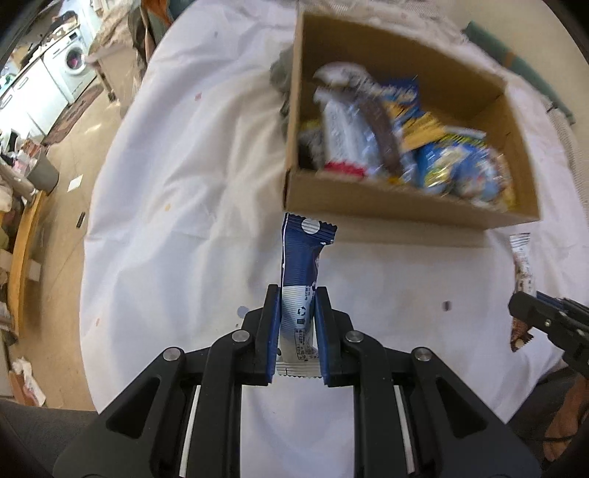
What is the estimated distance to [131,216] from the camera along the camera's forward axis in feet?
0.661

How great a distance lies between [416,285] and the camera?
188 mm

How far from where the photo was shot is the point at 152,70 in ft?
0.712

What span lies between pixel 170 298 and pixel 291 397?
0.424 ft

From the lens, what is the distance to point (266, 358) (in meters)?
0.070

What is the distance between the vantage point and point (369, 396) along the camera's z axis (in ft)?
0.161

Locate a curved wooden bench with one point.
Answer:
(24, 254)

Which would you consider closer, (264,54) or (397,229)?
(397,229)

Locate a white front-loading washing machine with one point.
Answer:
(76, 61)

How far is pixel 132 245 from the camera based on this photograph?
7.37 inches

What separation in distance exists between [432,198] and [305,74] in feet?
0.688

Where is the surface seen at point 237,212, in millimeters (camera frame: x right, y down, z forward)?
(-53, -21, 201)

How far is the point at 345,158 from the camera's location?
0.152 m

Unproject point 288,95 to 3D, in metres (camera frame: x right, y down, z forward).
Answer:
(-0.010, -0.187, 0.261)

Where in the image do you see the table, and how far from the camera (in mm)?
(177, 191), 207 mm

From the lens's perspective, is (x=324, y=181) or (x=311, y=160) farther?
(x=311, y=160)

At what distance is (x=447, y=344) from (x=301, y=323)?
171 millimetres

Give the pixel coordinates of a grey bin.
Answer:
(43, 173)

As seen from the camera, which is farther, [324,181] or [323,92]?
[323,92]

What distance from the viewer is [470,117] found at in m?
0.234

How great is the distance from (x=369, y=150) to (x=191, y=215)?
165 mm
